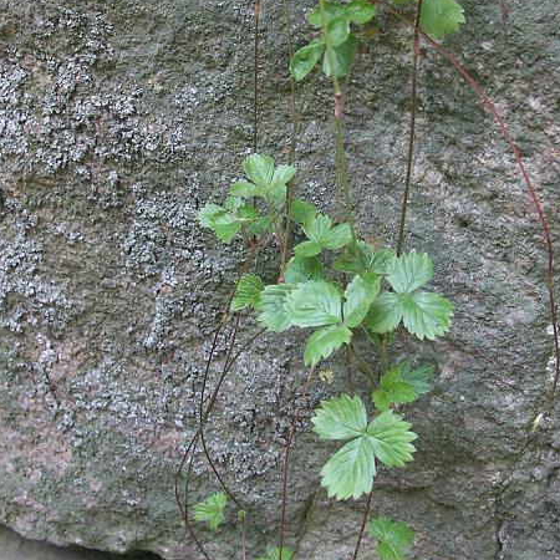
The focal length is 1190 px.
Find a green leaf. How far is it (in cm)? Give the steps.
Location: (359, 446)
Endpoints: (339, 497), (386, 411)
Span in the image = √((386 − 339)² + (497 − 411)²) = 98 px
Physical span ≈ 5.7 cm
Distance from the camera = focal length × physical span ÷ span in the image = 1190 × 5.7 ÷ 98 = 69.2 cm
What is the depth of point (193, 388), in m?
0.857
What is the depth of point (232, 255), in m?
0.816
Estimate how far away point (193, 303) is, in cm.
83.6
